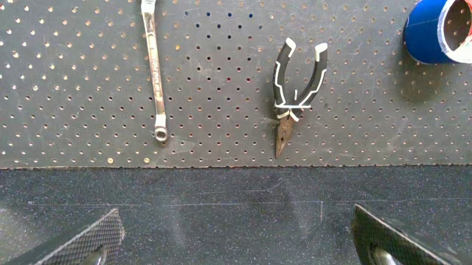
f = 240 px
- How far would my fingertips travel in a straight line to get to the blue tape roll at pixel 441,29?
- 32.8 cm
- vertical offset, wrist-cam image, gripper line to the wrench at pixel 154,66
- 1.6 cm up
- How far does the TCP still need to travel forward to reach the level of the wrench at pixel 154,66?
- 22.5 cm
- Should the end effector go left or right so it's aligned with the wrench at pixel 154,66?
- left
